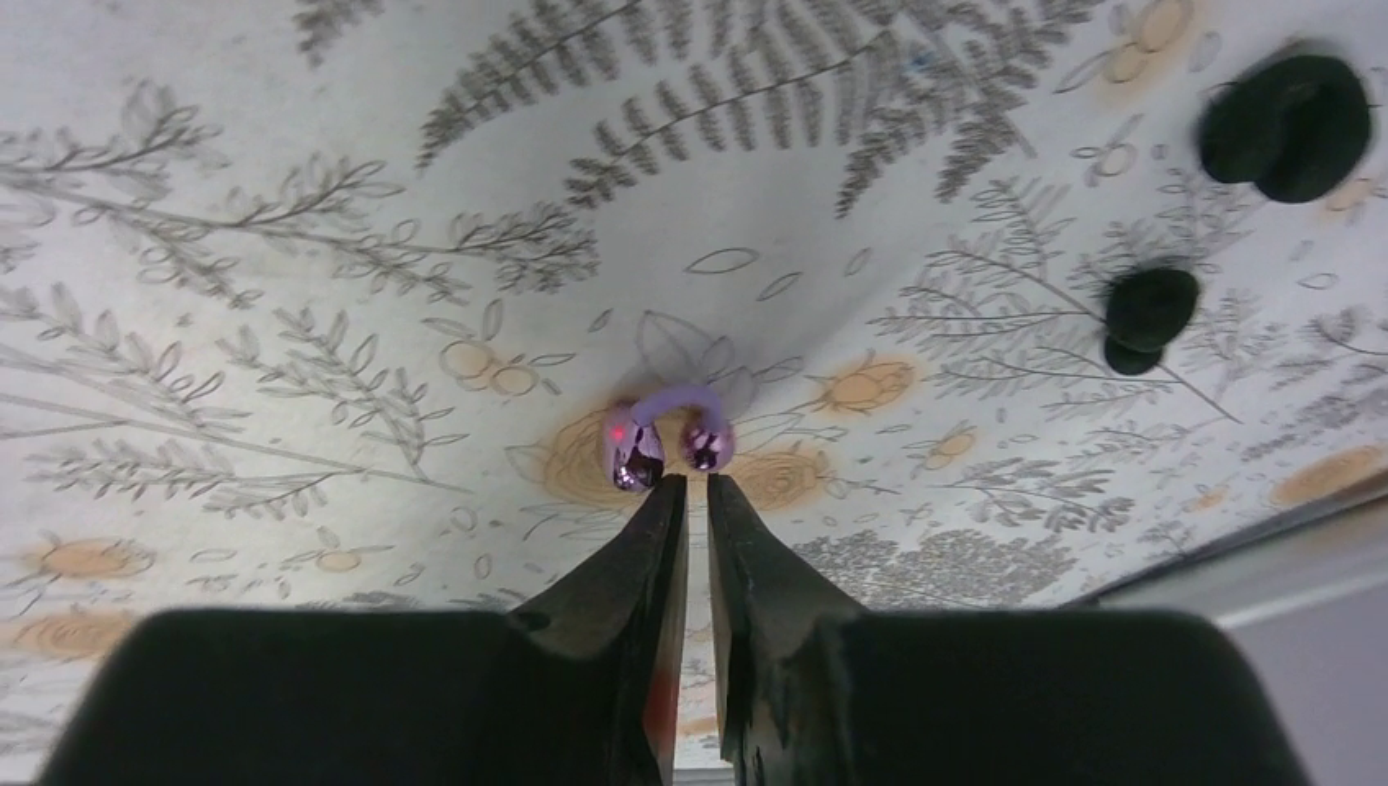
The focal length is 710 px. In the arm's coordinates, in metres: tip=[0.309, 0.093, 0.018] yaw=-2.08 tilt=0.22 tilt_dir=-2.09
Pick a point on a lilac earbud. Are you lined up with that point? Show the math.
Lilac earbud: pixel (634, 454)
Spot straight below the gripper: (689, 458)
Gap right in the picture ≈ -0.012 m
Gap up in the picture ≈ 0.008 m
Picture right, in the arm's axes = (cos(yaw), sin(yaw)) = (cos(-2.08), sin(-2.08)) = (-0.487, -0.873)
Picture up, in the arm's axes = (-sin(yaw), cos(yaw)) = (0.873, -0.487)
Move = gap right × picture right + gap up × picture up = -0.012 × (-0.487, -0.873) + 0.008 × (0.873, -0.487) = (0.013, 0.007) m
Target = tip + move = (0.309, 0.093) + (0.013, 0.007) = (0.322, 0.100) m
Distance to move = √(0.013² + 0.007²) = 0.015 m
Lined up (within 0.02 m)? 0.015 < 0.02, so yes
